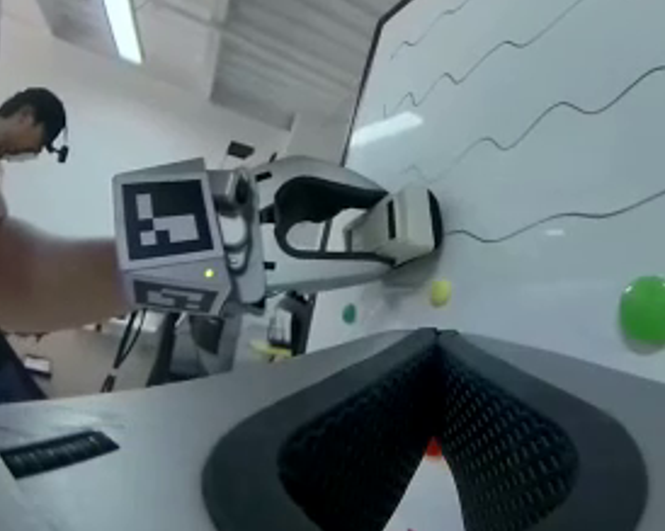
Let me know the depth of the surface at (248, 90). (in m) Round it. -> 3.49 metres
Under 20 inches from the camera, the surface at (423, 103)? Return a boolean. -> true
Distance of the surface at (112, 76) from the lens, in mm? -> 3134 millimetres
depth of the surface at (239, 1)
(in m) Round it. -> 2.12 metres
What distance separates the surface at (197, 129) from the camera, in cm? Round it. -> 349 centimetres
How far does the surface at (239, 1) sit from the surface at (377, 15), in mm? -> 982 millimetres
